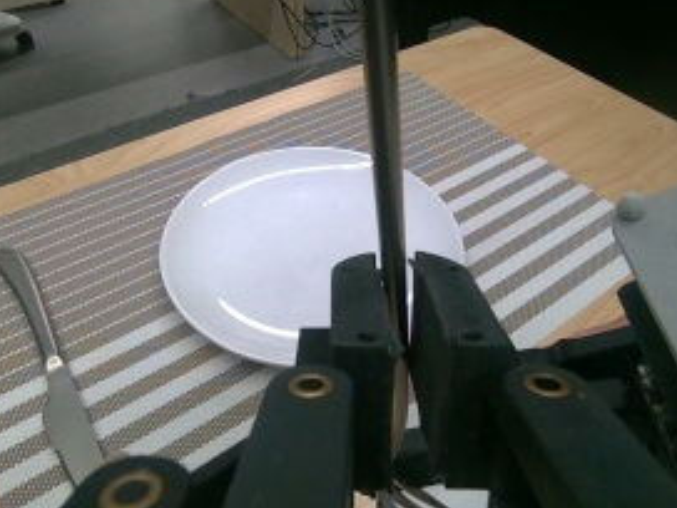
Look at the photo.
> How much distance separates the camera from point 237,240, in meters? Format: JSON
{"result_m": 0.38}
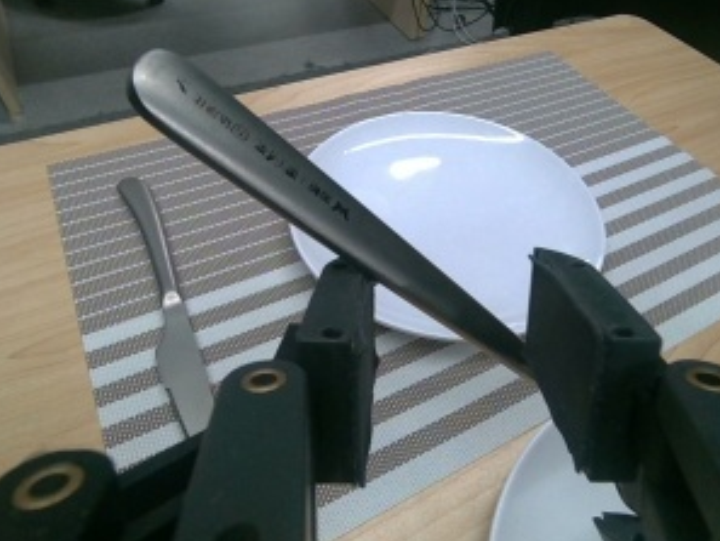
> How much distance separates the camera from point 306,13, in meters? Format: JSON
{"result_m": 1.75}
